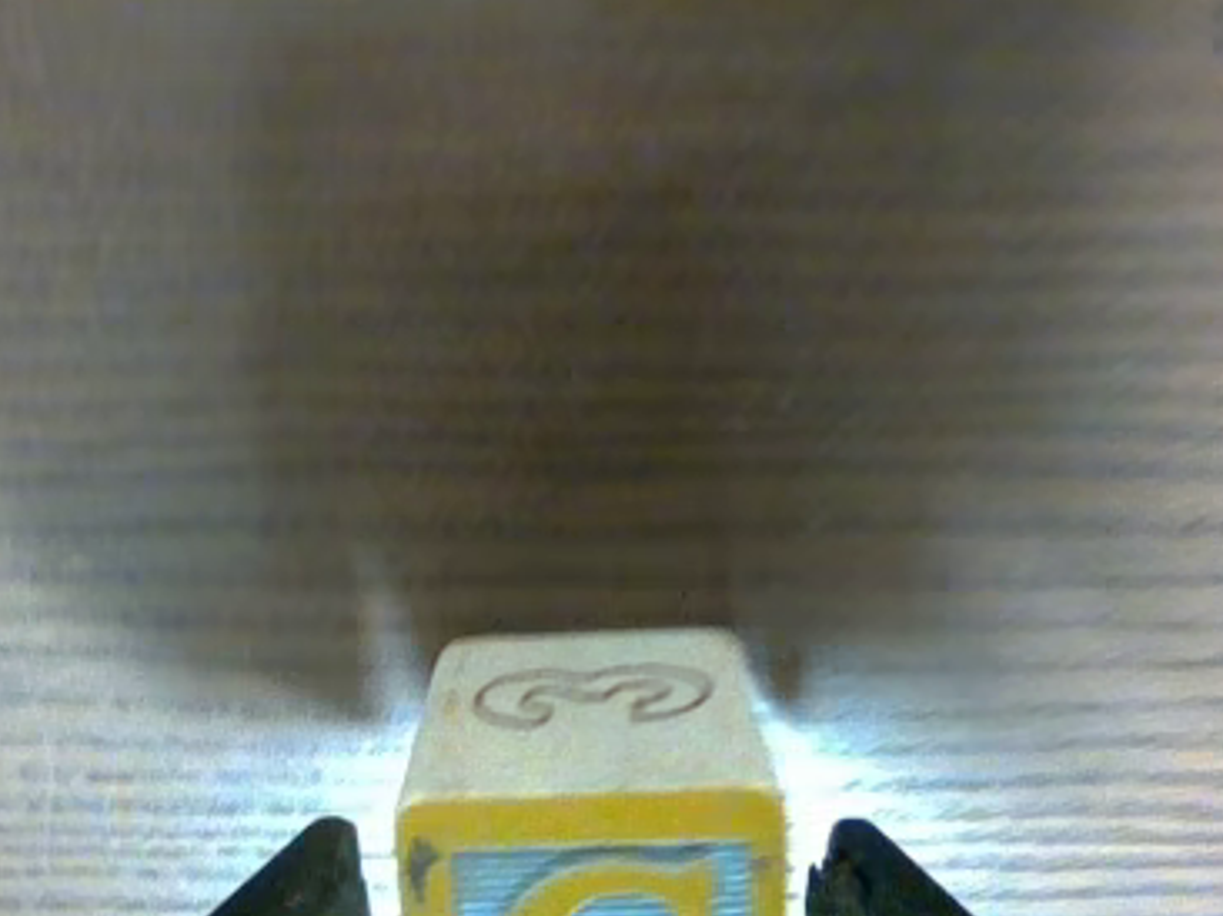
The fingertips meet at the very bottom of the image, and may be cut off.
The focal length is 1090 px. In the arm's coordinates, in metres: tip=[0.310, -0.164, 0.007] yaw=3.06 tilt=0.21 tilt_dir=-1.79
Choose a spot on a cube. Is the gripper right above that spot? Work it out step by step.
Cube: pixel (589, 844)
Going straight down, the gripper lands at: (568, 882)
Error right in the picture ≈ 0.001 m
Error up in the picture ≈ 0.011 m
Picture right, in the arm's axes = (cos(yaw), sin(yaw)) = (cos(3.06), sin(3.06)) = (-0.997, 0.082)
Picture up, in the arm's axes = (-sin(yaw), cos(yaw)) = (-0.082, -0.997)
Move = error right × picture right + error up × picture up = 0.001 × (-0.997, 0.082) + 0.011 × (-0.082, -0.997) = (-0.002, -0.011) m
Target = tip + move = (0.310, -0.164) + (-0.002, -0.011) = (0.308, -0.175) m
Length of the move = √((-0.002)² + (-0.011)²) = 0.011 m
Lined up (within 0.02 m)? 0.011 < 0.02, so yes
